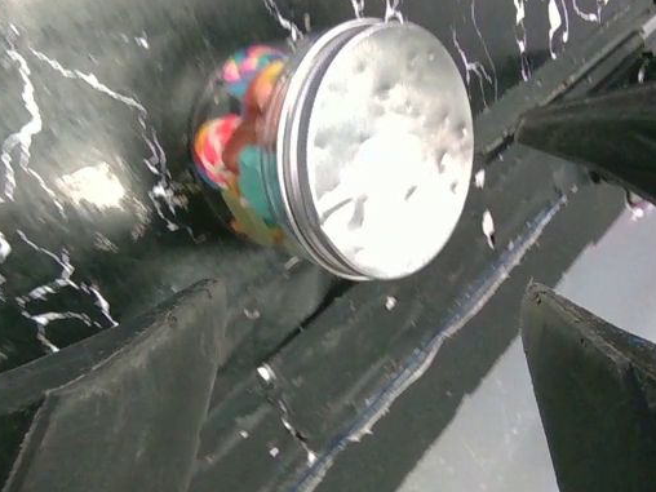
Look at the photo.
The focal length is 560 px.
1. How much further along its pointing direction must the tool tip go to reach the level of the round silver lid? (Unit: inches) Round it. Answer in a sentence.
It's 2 inches.
